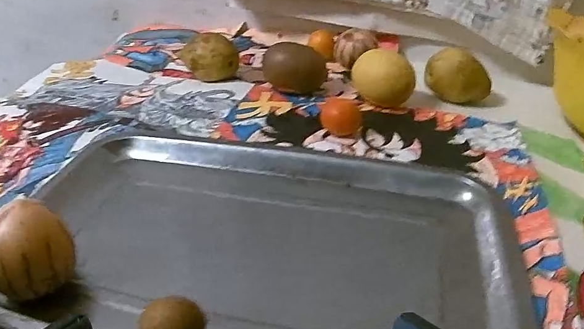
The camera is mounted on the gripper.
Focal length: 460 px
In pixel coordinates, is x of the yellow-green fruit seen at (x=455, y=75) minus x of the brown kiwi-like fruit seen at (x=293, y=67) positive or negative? Positive
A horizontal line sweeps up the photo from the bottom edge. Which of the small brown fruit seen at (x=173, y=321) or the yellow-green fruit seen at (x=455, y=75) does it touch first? The small brown fruit
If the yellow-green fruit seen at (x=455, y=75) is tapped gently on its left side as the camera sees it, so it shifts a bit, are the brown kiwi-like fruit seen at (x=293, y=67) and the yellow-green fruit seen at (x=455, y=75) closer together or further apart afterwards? Further apart
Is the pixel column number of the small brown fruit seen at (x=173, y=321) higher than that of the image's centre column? No
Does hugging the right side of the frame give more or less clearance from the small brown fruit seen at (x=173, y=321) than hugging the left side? More
